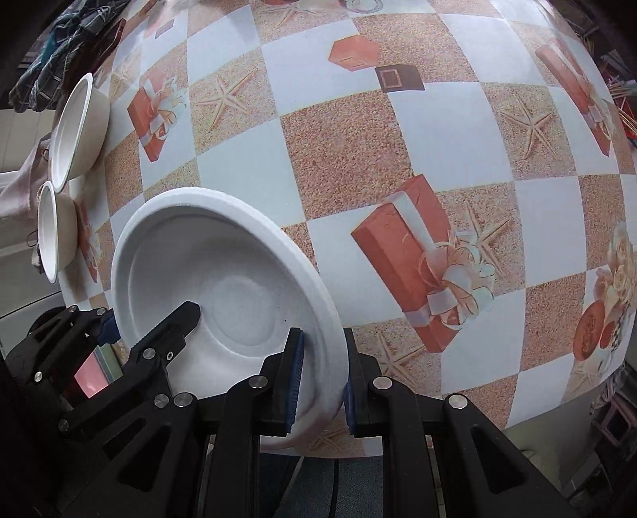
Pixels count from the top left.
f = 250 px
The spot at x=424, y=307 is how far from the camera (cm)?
About 12.8 cm.
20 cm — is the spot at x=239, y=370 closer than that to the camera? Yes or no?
Yes.
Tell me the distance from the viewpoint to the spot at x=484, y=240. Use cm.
About 11.2 cm.
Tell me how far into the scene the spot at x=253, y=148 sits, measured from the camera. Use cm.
About 12.4 cm.
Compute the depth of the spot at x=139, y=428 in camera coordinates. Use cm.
About 4.7 cm.
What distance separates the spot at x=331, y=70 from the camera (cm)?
About 10.4 cm.
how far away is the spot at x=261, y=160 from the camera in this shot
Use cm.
About 12.5 cm.
